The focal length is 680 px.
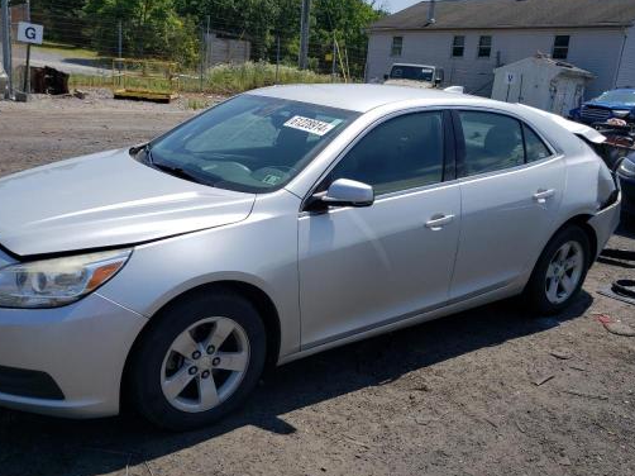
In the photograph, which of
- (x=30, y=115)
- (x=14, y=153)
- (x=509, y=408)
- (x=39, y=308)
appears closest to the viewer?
(x=39, y=308)

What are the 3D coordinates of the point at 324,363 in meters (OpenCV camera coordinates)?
(0.04, 0.76, 4.08)

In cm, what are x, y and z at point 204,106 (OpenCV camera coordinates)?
(-324, -374, 1936)

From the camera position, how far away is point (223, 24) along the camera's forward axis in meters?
75.1

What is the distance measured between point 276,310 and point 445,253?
122 centimetres

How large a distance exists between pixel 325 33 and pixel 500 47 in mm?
36884

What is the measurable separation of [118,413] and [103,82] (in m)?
21.8

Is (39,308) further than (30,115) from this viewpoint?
No

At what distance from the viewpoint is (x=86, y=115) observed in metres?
14.9

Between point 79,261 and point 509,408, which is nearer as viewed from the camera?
point 79,261

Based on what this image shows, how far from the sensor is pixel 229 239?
3.08 metres

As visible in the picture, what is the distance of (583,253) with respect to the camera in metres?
5.13

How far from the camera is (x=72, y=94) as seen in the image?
61.1 ft

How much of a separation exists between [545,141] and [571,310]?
141cm

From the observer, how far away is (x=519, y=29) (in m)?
38.4

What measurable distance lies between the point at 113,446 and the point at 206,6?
72.2 metres

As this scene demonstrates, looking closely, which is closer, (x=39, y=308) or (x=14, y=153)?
(x=39, y=308)

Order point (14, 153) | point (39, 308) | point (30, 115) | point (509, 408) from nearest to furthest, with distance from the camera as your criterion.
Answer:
1. point (39, 308)
2. point (509, 408)
3. point (14, 153)
4. point (30, 115)

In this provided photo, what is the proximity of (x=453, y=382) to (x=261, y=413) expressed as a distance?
3.96 ft

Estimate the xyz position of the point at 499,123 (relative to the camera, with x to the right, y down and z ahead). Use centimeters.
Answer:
(120, -75, 457)

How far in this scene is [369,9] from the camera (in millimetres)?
80339

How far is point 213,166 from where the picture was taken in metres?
3.75

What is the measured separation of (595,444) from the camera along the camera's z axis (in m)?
3.47
